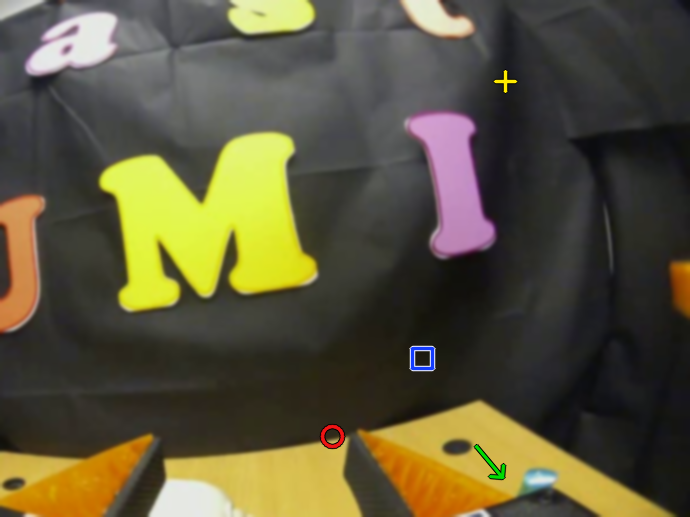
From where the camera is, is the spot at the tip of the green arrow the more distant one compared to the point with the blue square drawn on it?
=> No
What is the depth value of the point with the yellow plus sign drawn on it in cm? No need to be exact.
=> Around 71 centimeters
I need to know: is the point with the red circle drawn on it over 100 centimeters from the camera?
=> No
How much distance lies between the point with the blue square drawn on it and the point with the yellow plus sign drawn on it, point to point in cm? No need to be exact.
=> Around 71 centimeters
